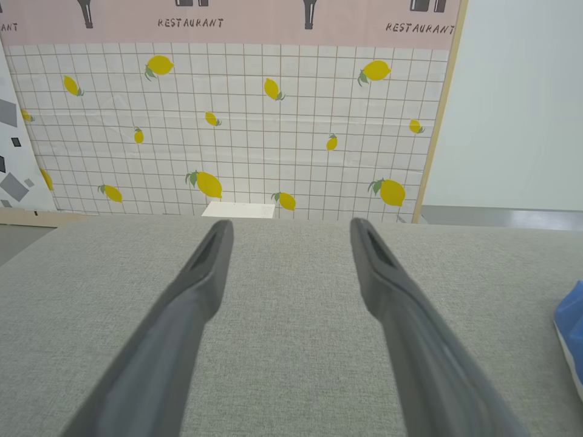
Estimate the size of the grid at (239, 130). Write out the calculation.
Real size ≈ 125.7 cm
Edge pixels: (27, 125), (431, 135)
Size in the image = √((431 − 27)² + (135 − 125)²) = 404 px
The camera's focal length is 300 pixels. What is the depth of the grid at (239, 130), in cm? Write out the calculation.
Depth = focal length × real size ÷ size in the image = 300 × 125.7 ÷ 404 = 93.3 cm
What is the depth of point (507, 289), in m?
0.308
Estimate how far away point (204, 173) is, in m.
0.962
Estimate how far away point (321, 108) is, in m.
0.848
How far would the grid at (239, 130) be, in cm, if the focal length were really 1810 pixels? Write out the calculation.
Depth = focal length × real size ÷ size in the image = 1810 × 125.7 ÷ 404 = 563.2 cm
